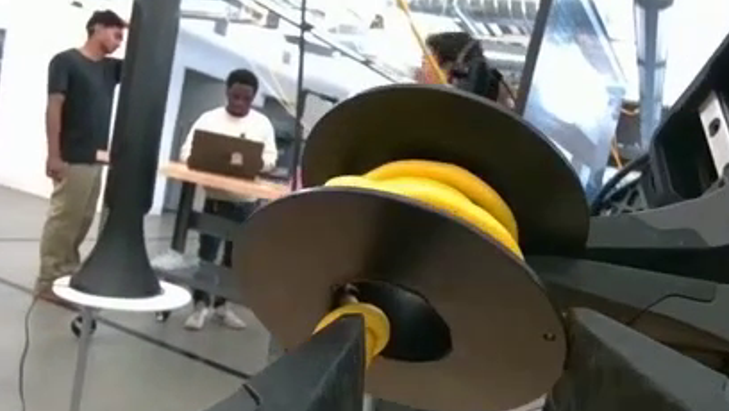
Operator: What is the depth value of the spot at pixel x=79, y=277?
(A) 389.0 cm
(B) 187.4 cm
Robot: (B)
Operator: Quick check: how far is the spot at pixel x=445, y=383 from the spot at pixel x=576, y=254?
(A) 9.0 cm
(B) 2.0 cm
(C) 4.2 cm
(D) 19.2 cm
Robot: (C)
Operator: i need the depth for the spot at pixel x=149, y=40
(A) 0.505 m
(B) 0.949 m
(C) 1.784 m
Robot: (C)
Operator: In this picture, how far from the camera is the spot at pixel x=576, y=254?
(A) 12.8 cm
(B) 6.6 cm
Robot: (A)
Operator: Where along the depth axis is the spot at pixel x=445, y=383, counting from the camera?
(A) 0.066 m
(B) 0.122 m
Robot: (B)
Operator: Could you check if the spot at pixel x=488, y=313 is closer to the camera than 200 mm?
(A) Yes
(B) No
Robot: (A)
